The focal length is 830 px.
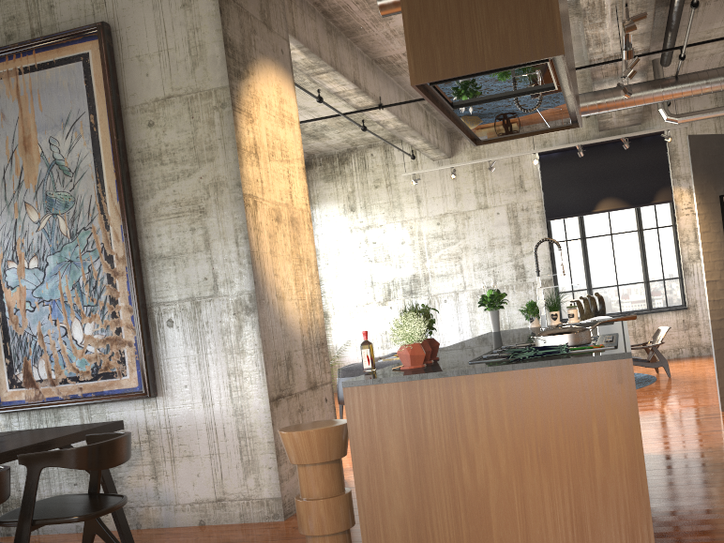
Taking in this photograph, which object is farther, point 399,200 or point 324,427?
point 399,200

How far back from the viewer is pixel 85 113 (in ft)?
23.3

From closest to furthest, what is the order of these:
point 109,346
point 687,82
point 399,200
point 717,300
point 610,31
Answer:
point 109,346, point 717,300, point 610,31, point 687,82, point 399,200

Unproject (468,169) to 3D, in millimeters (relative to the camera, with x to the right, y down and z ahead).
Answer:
(2226, -2126, 17465)

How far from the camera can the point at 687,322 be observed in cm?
1609

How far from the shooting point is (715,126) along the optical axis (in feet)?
52.6

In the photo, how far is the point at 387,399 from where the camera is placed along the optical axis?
3.61 m

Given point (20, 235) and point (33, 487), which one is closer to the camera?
point (33, 487)

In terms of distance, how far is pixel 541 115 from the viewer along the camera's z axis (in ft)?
15.3

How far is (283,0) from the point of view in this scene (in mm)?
8265

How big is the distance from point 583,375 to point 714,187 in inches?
272

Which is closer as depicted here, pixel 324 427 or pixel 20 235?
pixel 324 427

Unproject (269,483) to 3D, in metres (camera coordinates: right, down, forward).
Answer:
(-0.74, 1.70, 6.61)

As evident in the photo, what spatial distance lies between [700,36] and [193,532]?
1092 centimetres

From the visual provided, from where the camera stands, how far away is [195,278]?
684 cm

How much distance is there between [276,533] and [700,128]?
1313 cm

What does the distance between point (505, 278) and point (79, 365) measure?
1146 centimetres

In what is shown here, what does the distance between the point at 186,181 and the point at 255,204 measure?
1.93ft

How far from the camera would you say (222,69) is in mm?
6795

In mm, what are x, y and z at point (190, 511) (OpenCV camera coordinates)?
(-1419, 1991, 6825)

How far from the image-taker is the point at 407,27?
145 inches

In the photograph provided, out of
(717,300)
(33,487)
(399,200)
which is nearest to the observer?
(33,487)

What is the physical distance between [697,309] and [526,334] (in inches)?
439
